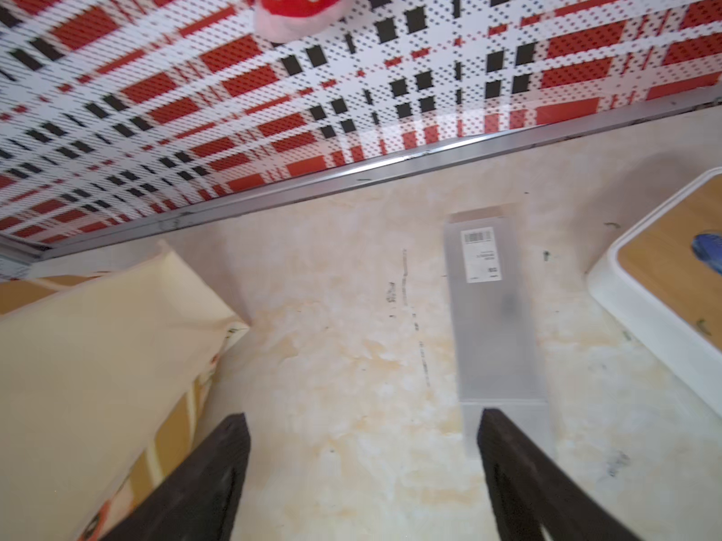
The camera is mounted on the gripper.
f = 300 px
Which thirds line would the pencil case near (492, 319) have to cross the centre of the frame to reach: left or right?
Answer: Left
If the goal is to get the pencil case near (492, 319) nearer the photo's vertical midline, should I tap its right or left side?
Answer: Right
